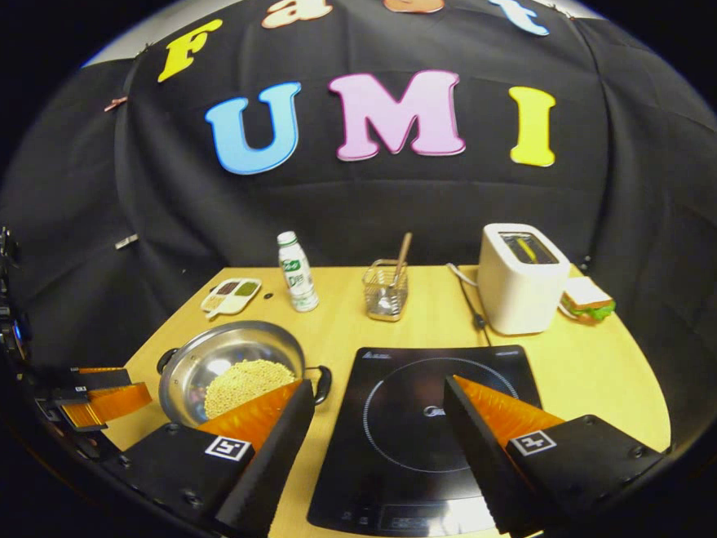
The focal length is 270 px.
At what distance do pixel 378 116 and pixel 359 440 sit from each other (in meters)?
0.86

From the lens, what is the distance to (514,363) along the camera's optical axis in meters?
0.33

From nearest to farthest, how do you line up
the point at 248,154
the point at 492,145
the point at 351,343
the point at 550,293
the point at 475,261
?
1. the point at 550,293
2. the point at 351,343
3. the point at 492,145
4. the point at 248,154
5. the point at 475,261

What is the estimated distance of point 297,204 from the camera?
0.83m

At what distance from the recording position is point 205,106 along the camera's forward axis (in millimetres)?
646

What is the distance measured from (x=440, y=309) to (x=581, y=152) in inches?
33.46

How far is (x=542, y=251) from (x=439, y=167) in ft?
1.46

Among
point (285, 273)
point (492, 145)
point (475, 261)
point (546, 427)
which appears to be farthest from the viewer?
point (475, 261)

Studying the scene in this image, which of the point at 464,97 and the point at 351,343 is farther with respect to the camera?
the point at 464,97

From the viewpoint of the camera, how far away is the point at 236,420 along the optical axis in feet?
0.30

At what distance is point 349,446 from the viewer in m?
0.26

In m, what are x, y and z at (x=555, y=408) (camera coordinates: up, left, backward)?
(-0.247, -0.298, -0.258)

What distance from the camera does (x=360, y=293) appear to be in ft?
2.18

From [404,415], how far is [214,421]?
0.28m

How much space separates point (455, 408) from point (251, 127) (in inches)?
37.04

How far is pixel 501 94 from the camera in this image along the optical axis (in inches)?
21.85

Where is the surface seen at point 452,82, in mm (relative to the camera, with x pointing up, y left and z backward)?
(652, -274, -566)

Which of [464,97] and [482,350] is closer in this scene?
[482,350]

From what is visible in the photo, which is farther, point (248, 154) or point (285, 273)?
point (248, 154)

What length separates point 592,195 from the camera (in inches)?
25.71

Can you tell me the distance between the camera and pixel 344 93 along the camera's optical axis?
0.62 metres

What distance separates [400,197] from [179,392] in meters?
0.81

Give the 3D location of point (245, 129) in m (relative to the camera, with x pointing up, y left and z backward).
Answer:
(0.527, 0.390, -0.698)
